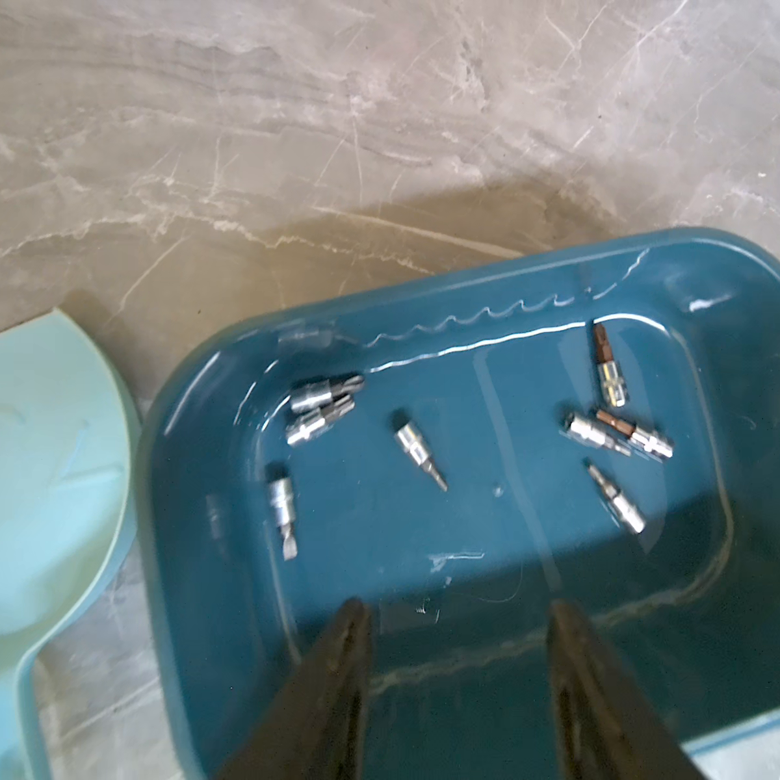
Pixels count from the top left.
Suppose two grippers wait at opposite side edges of the image. Which one, right or left, has the longer reach to the box at 771,607?
left
Is the box at 771,607 closer to the image's right edge than to its left edge?
yes
